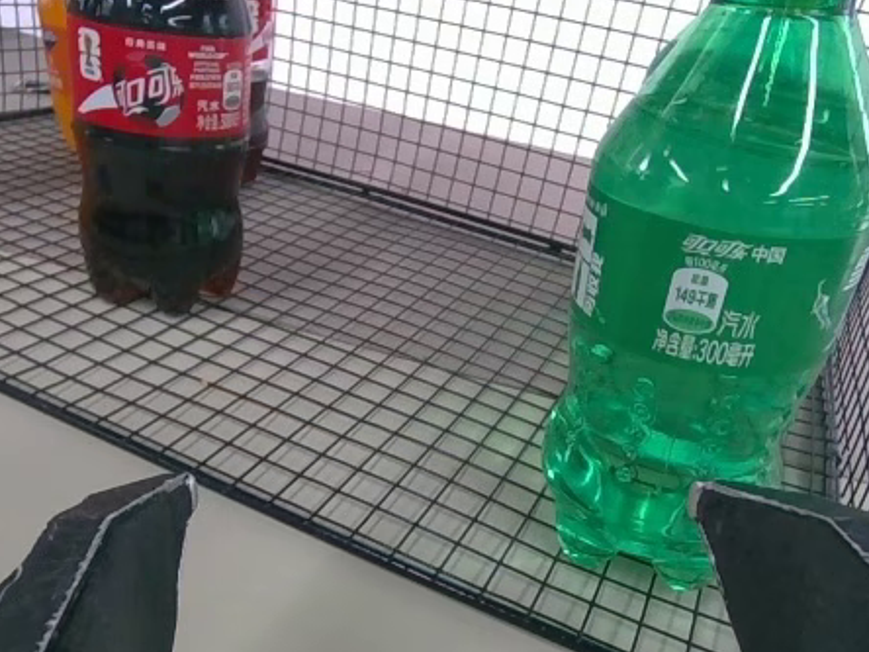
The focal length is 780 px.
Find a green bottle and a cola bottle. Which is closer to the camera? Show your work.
Green bottle: pixel (727, 279), depth ≈ 15.9 cm
Cola bottle: pixel (163, 134), depth ≈ 26.2 cm
Depths: 15.9 < 26.2
Answer: green bottle
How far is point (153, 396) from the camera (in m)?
0.245
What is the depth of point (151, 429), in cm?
23.1
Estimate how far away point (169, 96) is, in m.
0.258
